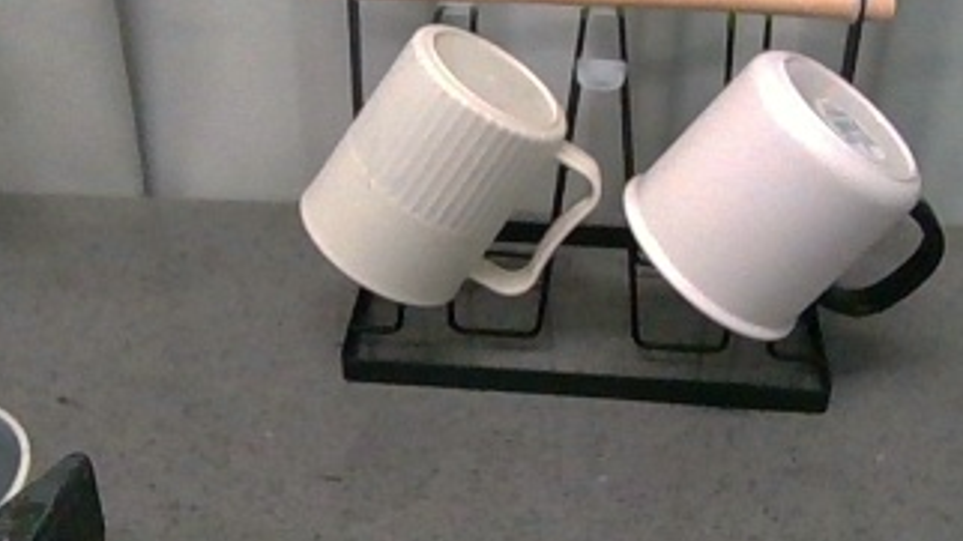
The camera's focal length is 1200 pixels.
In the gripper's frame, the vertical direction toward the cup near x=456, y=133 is down.
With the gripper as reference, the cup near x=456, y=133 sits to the left.
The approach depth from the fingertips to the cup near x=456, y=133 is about 0.347m.
